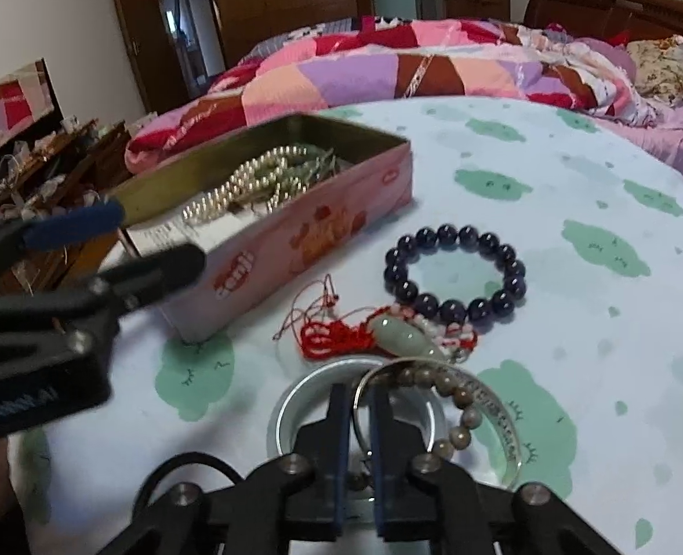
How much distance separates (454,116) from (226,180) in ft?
0.869

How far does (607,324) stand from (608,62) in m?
1.325

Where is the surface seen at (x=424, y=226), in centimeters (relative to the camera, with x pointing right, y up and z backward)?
(5.6, 3.5, -23.7)

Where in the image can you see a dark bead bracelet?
[456, 275]

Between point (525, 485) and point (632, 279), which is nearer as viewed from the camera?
point (525, 485)

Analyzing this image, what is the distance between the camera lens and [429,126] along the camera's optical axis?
1.184 feet

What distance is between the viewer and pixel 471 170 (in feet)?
0.933

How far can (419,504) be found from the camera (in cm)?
6.6

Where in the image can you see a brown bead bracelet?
[458, 391]

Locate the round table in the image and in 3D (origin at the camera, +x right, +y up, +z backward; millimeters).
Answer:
(627,315), at (163, -18, -154)

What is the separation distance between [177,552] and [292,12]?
3410mm

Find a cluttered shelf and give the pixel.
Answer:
[47,159]

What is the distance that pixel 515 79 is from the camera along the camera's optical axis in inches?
32.08

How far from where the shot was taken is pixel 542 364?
147 mm

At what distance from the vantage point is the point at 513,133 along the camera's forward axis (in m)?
0.329

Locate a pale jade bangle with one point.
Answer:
(284, 408)

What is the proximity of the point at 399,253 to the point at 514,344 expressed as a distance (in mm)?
83

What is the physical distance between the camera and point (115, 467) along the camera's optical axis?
0.416ft

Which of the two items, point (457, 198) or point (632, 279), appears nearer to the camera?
point (632, 279)

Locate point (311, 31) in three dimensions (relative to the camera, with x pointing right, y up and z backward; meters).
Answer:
(-0.178, 1.385, -1.643)

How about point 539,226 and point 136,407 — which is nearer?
point 136,407

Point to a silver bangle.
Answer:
(505, 425)

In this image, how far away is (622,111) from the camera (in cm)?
75.4
